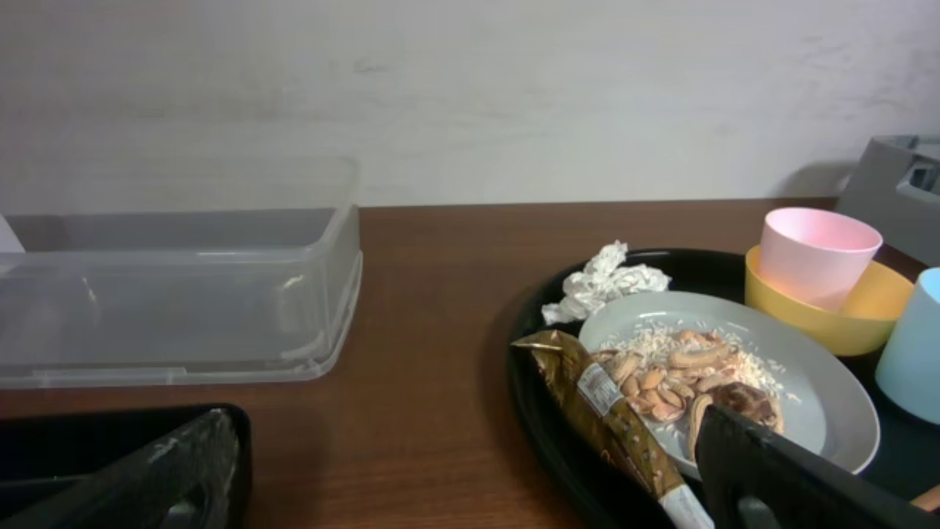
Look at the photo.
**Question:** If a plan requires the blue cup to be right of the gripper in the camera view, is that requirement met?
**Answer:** yes

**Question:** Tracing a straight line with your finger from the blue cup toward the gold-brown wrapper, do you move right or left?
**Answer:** left

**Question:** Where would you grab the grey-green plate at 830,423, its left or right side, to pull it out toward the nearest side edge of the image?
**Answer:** right

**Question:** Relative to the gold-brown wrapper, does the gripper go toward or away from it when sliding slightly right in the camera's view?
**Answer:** toward

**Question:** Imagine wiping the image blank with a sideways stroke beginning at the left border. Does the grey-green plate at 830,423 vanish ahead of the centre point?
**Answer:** no

